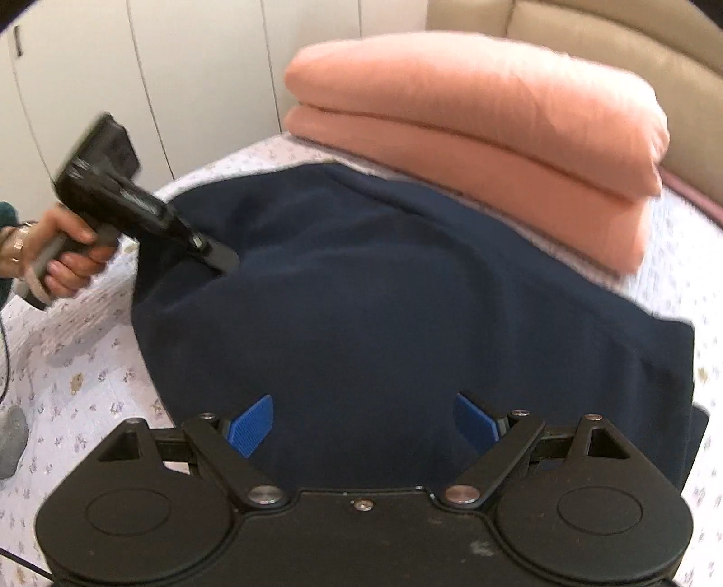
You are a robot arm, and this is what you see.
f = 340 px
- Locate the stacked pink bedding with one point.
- (497,136)
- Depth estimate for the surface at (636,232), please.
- Close to 267 mm.
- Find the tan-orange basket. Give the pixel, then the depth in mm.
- I can't see the tan-orange basket here.
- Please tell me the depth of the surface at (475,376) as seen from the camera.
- I'd estimate 195 mm.
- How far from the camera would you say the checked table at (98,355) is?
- I don't see any checked table in this image.
